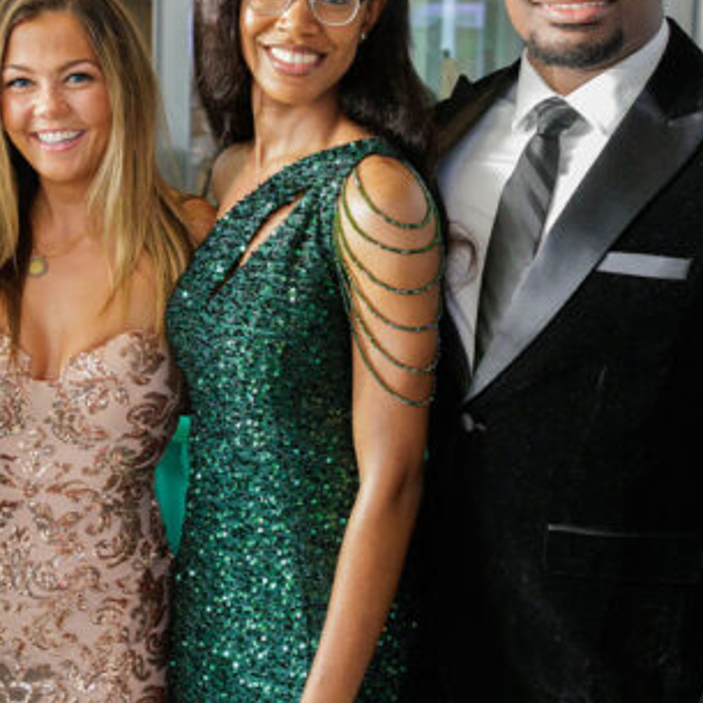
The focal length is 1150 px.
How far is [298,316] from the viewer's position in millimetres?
1537

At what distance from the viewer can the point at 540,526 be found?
1.48 metres

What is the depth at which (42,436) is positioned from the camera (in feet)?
5.37

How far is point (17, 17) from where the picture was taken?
1.67m

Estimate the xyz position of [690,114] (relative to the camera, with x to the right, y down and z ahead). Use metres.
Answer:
(0.40, -0.28, 1.39)

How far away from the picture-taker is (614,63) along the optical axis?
1.45 meters

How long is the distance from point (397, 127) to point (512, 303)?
0.34 m

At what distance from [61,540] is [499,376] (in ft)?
2.21

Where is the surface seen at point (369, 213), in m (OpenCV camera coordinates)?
(0.02, -0.18, 1.50)

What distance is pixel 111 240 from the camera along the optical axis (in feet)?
5.62

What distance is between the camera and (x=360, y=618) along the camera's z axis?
157cm

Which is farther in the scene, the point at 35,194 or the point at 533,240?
the point at 35,194

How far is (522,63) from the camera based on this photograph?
162 cm

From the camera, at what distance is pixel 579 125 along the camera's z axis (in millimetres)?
1482

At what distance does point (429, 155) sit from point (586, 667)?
2.27 ft

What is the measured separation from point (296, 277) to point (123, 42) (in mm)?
499

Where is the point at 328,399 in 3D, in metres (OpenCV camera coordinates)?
(-0.03, 0.06, 1.58)

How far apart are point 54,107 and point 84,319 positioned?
32 cm

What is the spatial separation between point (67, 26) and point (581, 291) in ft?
2.81
